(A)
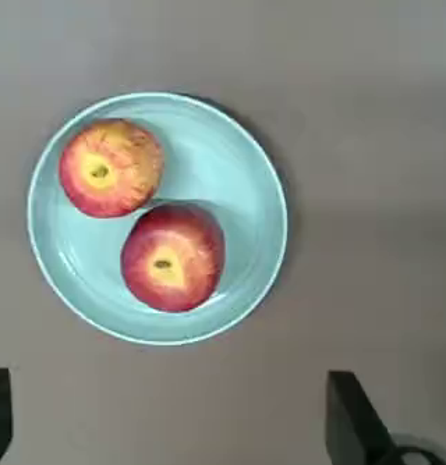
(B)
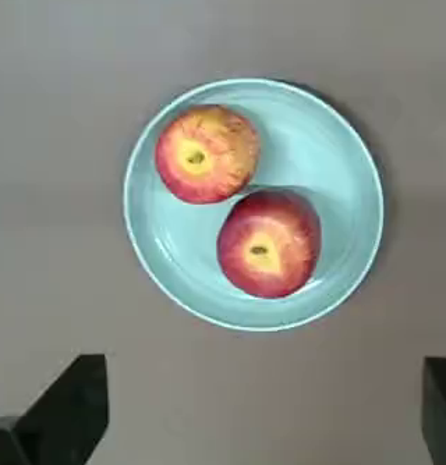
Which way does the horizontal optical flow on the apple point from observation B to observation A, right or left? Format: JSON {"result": "left"}
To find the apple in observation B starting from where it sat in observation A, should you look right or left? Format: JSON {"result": "right"}
